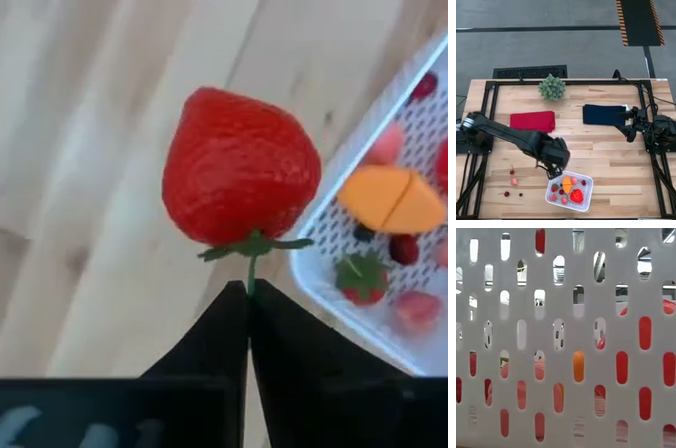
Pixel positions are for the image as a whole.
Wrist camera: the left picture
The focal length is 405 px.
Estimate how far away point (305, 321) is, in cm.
7.9
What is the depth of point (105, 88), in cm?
28.5
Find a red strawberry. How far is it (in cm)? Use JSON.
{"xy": [240, 168], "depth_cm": 8.8}
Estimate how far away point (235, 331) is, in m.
0.074
